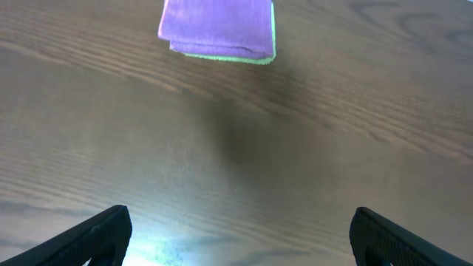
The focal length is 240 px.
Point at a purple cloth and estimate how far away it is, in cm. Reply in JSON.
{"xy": [222, 28], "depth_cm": 33.0}
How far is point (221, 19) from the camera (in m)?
0.332
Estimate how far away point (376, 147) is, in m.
0.377
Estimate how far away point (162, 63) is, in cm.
35.8
